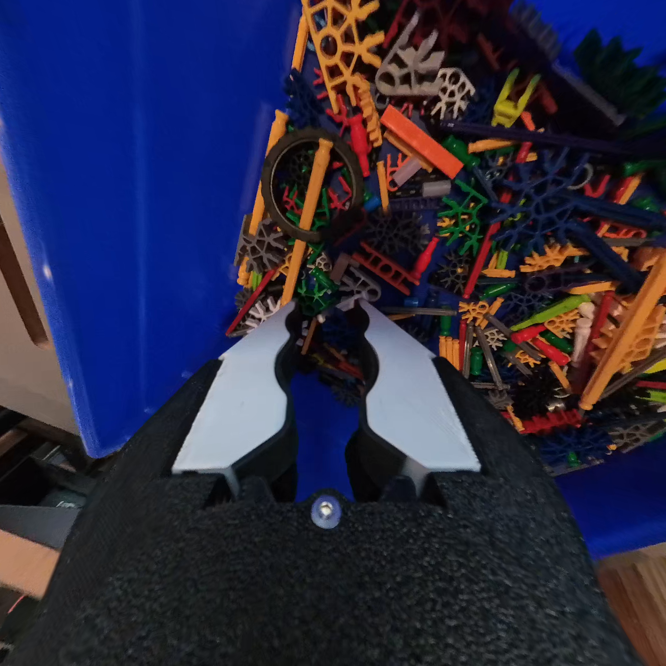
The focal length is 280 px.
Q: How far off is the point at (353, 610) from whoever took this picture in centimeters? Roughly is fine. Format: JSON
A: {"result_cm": 4}
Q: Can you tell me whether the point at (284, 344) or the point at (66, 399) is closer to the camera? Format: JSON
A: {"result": "point at (284, 344)"}
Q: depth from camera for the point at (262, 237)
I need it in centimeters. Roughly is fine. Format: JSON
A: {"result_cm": 14}
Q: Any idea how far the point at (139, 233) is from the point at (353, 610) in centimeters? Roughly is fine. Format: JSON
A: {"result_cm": 10}
